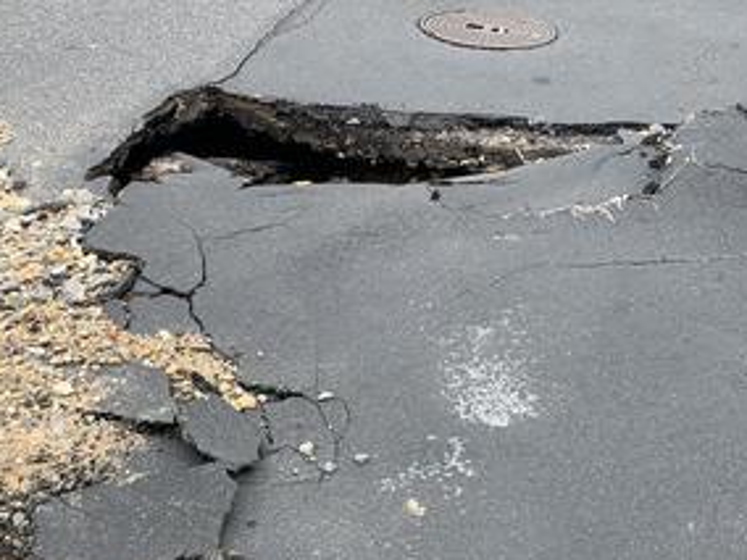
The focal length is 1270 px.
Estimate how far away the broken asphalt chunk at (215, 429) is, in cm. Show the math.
Endpoints: (176, 413), (263, 452)
Real span ≈ 31.2 cm
Span in pixels = √((263 − 176)² + (452 − 413)²) = 95 px
Distance from the camera = focal length × real span ÷ span in pixels = 1270 × 31.2 ÷ 95 = 417.1 cm
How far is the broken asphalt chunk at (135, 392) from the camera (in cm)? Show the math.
Endpoints: (93, 404), (176, 404)
Real span ≈ 27.6 cm
Span in pixels = 176 − 93 = 83 px
Distance from the camera = focal length × real span ÷ span in pixels = 1270 × 27.6 ÷ 83 = 422.3 cm
